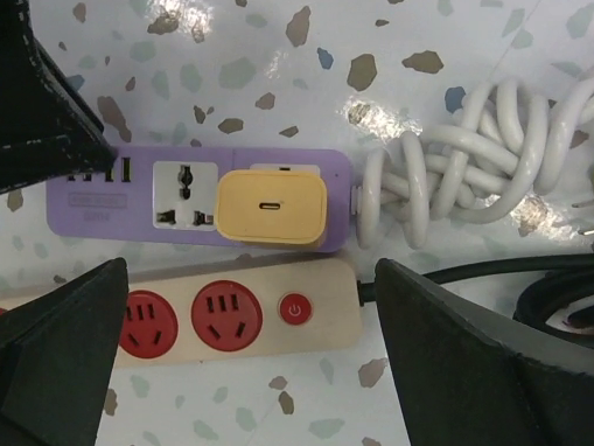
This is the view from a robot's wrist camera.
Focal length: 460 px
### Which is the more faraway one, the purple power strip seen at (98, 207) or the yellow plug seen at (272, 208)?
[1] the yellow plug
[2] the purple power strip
2

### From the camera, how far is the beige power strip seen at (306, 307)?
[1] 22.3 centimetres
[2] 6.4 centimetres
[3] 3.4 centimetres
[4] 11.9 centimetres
1

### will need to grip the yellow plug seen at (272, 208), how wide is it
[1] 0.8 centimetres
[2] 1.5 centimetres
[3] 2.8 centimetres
3

